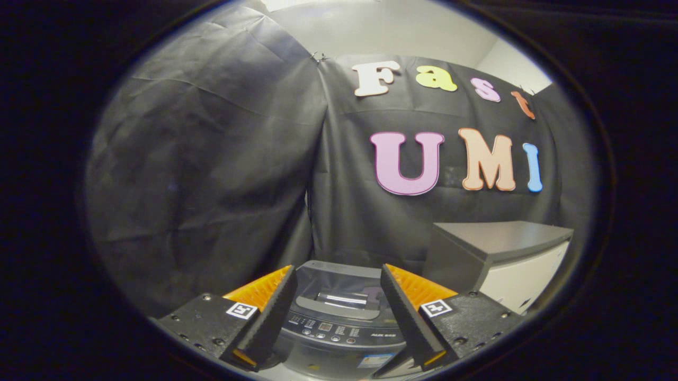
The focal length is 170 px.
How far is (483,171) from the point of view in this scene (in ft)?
1.771

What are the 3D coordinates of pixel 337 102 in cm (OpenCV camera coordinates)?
(-3.1, -54.7, 75.1)

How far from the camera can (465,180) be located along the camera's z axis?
566 millimetres

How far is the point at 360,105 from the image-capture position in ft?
2.340

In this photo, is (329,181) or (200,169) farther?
(329,181)

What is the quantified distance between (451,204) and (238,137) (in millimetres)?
808

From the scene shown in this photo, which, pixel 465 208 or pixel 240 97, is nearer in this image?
pixel 240 97

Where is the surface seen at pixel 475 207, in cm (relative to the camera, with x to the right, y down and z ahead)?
(55.5, 4.9, 57.8)

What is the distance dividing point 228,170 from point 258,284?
403 millimetres

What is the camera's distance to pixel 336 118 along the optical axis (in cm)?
75.2

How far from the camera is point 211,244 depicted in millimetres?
328

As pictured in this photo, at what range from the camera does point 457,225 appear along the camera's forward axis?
1.294ft

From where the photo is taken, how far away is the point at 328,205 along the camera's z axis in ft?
2.403

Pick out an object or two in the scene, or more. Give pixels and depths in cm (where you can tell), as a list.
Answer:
- washer [339, 296]
- square coded marker [241, 310]: 5.8 cm

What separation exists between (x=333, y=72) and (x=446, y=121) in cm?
69.0

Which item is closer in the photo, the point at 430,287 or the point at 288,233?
the point at 430,287

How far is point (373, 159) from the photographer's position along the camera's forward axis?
2.362 feet

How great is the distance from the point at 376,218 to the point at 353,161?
0.302 meters
